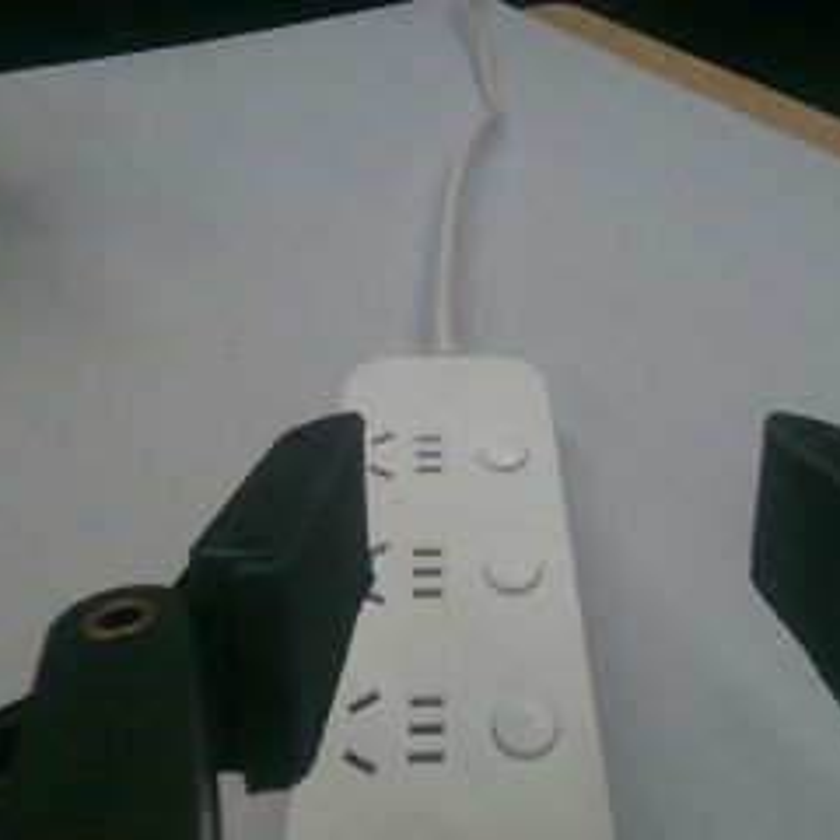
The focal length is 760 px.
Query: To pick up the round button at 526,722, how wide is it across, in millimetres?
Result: 14 mm
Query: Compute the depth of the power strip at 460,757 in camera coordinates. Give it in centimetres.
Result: 16.5 cm
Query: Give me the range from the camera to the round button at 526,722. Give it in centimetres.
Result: 17.0 cm
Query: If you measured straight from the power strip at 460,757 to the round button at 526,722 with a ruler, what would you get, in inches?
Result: 0.7 in
